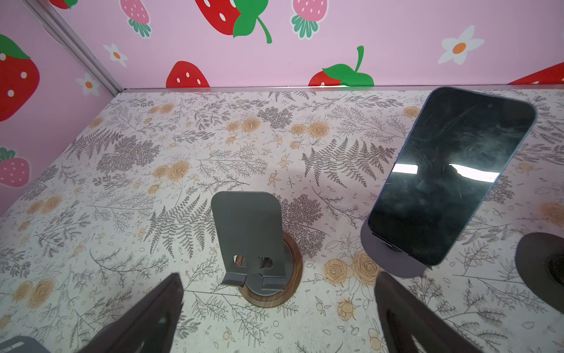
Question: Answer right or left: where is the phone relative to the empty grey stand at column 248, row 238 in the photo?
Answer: Right.

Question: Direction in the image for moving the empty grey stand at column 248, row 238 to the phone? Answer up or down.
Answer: Up.

